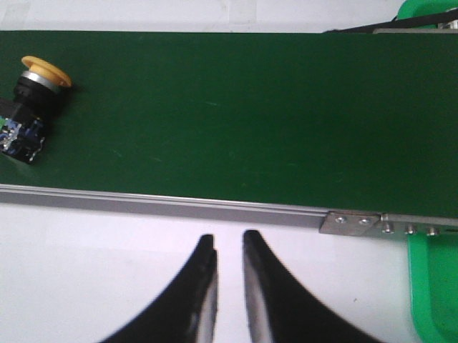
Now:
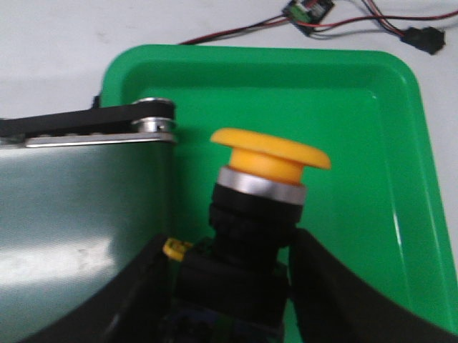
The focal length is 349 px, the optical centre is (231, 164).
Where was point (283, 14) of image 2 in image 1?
out of view
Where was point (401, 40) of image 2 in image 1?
out of view
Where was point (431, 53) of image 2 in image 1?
out of view
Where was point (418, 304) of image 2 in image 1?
out of view
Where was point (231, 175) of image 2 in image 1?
moved
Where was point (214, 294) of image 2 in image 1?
moved
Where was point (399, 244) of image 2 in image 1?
out of view
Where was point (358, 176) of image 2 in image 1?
out of view
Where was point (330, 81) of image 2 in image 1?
out of view
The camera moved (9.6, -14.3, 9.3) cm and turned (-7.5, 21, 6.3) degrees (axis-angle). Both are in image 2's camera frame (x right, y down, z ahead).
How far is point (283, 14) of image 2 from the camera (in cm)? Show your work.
Match in image 1: out of view, so can't triangulate
Depth ≈ 33.7 cm
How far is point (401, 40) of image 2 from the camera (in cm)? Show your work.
Match in image 1: out of view, so can't triangulate
Depth ≈ 36.1 cm
